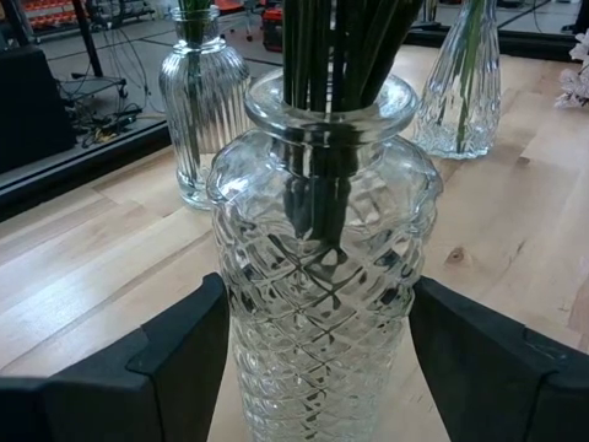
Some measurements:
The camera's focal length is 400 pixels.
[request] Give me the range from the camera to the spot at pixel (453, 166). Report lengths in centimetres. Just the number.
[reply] 32.8
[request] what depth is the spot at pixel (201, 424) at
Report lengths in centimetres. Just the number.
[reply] 8.0
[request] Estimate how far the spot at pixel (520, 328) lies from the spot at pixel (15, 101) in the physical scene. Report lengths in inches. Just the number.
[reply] 103.0
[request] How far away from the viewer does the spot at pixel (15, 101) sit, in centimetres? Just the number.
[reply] 208.1
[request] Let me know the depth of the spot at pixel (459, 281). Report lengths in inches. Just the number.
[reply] 8.7
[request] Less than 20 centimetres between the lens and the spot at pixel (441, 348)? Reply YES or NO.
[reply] YES
